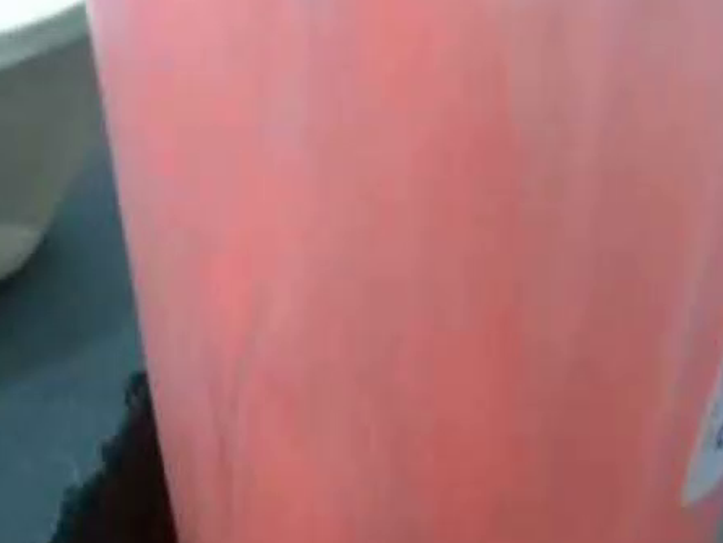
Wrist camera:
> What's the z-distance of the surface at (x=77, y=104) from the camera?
Depth: 21.2 centimetres.
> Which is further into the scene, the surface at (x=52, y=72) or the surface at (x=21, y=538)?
The surface at (x=52, y=72) is the farther one.
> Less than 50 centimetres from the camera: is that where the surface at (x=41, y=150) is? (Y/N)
Y
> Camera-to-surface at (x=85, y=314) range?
Close to 23.4 centimetres.
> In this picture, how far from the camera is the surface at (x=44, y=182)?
The camera is 22.1 centimetres from the surface at (x=44, y=182).
